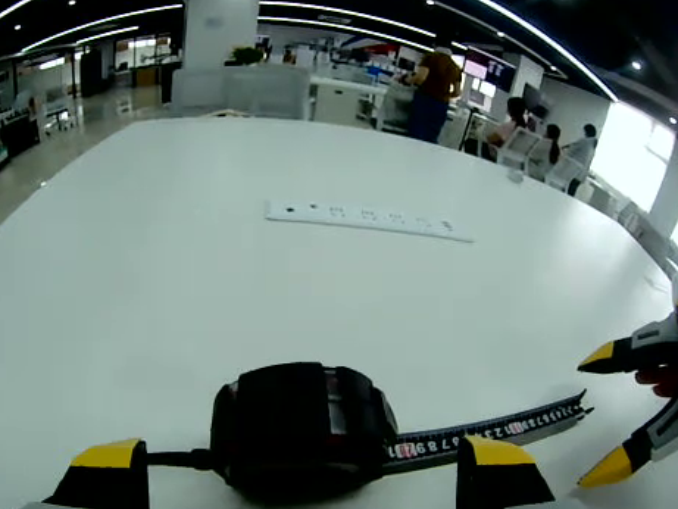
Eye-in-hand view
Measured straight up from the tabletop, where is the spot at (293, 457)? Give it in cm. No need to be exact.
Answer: 8 centimeters
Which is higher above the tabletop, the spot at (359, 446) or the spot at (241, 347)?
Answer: the spot at (359, 446)
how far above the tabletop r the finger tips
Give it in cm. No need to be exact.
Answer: 7 centimeters
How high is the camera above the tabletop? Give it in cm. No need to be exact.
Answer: 19 centimeters
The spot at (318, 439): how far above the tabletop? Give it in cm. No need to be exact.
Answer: 8 centimeters
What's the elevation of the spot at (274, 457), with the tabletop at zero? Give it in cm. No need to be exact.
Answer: 7 centimeters
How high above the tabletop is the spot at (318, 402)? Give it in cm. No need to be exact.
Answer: 8 centimeters
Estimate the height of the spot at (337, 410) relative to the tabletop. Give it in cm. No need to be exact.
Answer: 8 centimeters
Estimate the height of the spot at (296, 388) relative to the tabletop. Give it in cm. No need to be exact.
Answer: 8 centimeters
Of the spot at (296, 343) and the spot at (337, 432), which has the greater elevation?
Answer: the spot at (337, 432)
